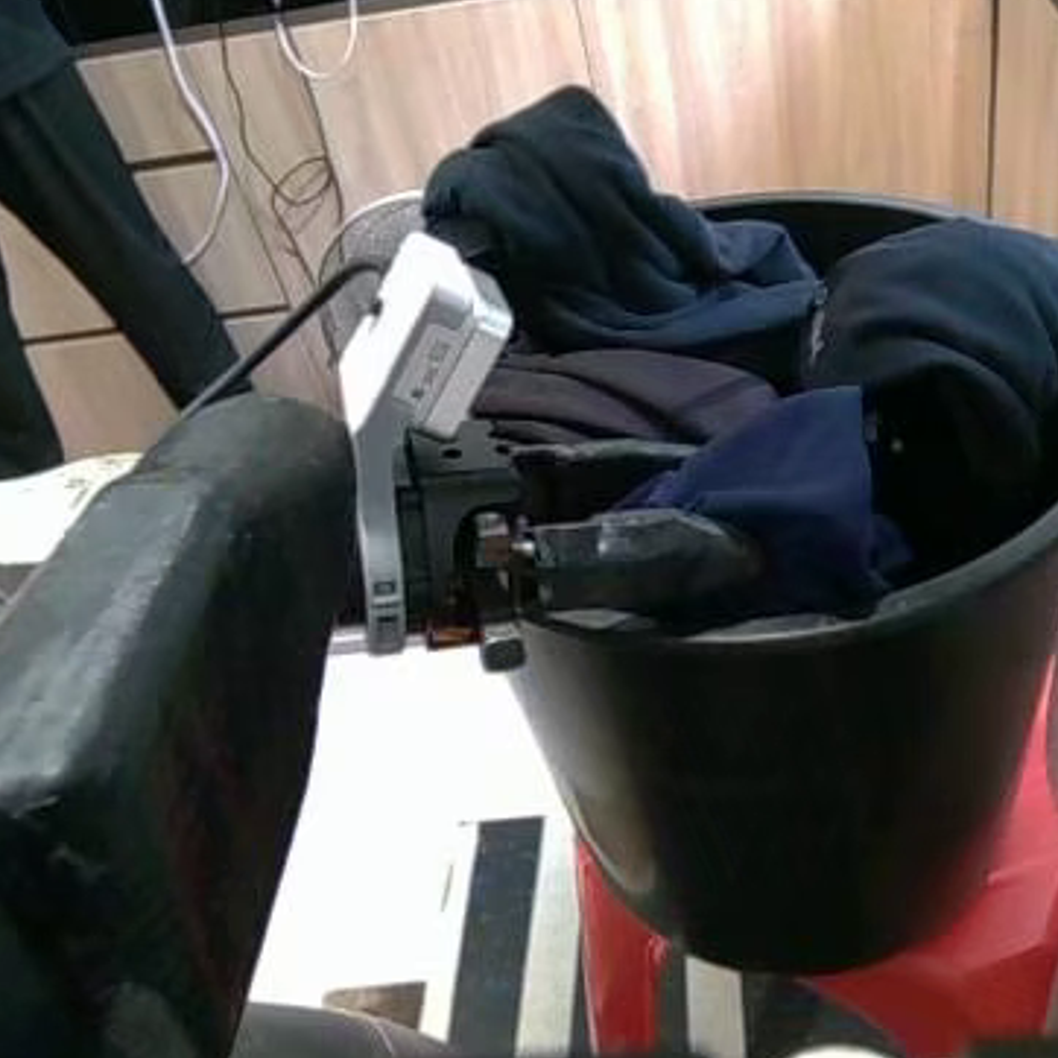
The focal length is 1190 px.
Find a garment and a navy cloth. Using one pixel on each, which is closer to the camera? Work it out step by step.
Garment: at (59, 162), depth ~ 121.4 cm
Navy cloth: at (597, 261), depth ~ 47.7 cm
Depths: 47.7 < 121.4
Closer: navy cloth
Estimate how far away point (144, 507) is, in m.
0.072
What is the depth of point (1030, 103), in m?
1.150
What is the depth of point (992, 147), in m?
1.299
